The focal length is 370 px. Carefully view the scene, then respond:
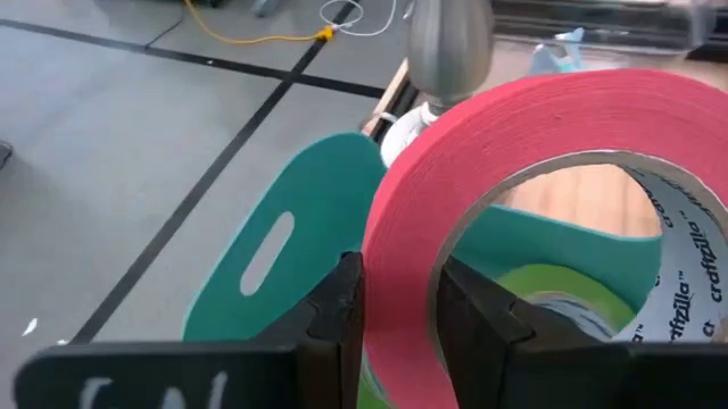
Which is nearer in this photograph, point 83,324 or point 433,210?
point 433,210

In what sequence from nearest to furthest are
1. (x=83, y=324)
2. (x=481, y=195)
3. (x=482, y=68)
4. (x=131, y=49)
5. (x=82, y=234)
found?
(x=481, y=195) → (x=482, y=68) → (x=83, y=324) → (x=82, y=234) → (x=131, y=49)

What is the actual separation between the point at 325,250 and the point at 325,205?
4.2 cm

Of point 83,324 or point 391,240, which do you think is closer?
point 391,240

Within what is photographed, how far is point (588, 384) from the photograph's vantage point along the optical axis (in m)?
0.043

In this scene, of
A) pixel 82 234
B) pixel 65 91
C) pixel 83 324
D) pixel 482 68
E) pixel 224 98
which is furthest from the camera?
pixel 65 91

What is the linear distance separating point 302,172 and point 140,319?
1291mm

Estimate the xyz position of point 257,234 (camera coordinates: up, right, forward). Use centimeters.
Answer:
(-1.6, -6.8, 22.8)

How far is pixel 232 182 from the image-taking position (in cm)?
151.9

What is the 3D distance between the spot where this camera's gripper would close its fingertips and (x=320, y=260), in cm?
19.1

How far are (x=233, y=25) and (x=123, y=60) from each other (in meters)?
0.685

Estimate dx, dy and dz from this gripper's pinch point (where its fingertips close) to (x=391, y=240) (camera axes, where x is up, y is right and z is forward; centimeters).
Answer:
(1.1, -0.4, -1.9)

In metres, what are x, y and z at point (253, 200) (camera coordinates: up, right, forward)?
(0.030, -0.449, 1.451)

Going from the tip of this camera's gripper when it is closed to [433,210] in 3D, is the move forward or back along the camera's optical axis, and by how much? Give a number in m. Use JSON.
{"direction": "back", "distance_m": 0.021}

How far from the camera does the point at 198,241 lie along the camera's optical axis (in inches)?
54.34

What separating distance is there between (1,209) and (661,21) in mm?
2317

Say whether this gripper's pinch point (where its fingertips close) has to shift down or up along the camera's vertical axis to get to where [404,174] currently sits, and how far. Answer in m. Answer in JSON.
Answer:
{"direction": "up", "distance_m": 0.027}

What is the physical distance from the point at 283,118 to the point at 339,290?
1.711m

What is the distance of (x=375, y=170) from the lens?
0.268 m

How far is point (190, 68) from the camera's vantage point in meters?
2.036

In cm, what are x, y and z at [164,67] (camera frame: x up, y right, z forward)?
(80.2, -115.5, 207.9)

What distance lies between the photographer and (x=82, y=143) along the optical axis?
5.913ft

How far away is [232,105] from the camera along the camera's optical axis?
1.804 metres

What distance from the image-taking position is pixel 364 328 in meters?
0.096

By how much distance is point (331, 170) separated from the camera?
0.261 metres

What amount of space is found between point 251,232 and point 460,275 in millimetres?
164
